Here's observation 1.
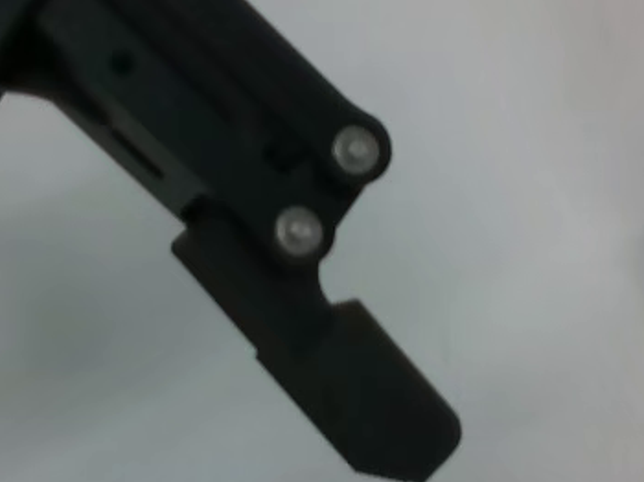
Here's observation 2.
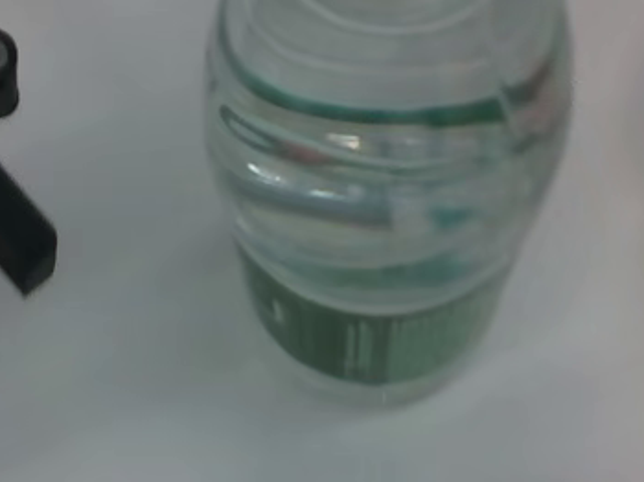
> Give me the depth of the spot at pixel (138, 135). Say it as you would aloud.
thirty centimetres
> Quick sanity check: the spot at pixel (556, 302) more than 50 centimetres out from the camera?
nope
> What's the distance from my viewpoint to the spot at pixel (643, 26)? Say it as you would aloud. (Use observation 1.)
twenty-two centimetres
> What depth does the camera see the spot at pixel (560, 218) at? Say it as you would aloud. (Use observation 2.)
twenty-nine centimetres
